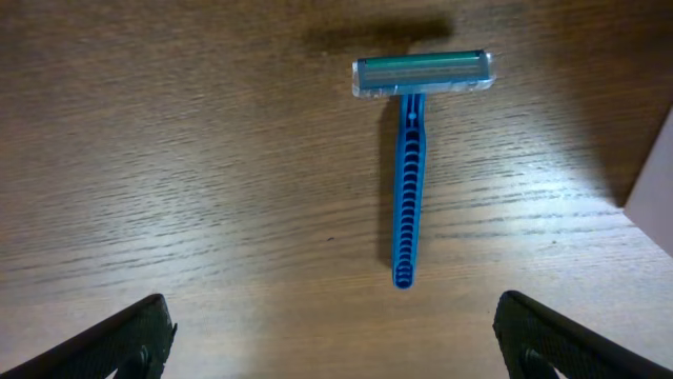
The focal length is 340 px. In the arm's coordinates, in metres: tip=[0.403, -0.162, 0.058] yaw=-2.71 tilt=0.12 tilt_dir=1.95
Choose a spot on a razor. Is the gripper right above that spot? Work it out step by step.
Razor: pixel (410, 77)
Spot straight below the gripper: (336, 185)
Error right in the image ≈ 0.023 m
Error up in the image ≈ 0.051 m
Image right, in the arm's axes = (cos(yaw), sin(yaw)) = (cos(-2.71), sin(-2.71)) = (-0.908, -0.418)
Image up, in the arm's axes = (-sin(yaw), cos(yaw)) = (0.418, -0.908)
Move = error right * image right + error up * image up = 0.023 * (-0.908, -0.418) + 0.051 * (0.418, -0.908) = (0.000, -0.056) m
Target = tip + move = (0.403, -0.162) + (0.000, -0.056) = (0.403, -0.218) m
Length of the move = sqrt(0.000^2 + (-0.056)^2) = 0.056 m
Lined up (within 0.02 m)? 0.056 >= 0.02, so no
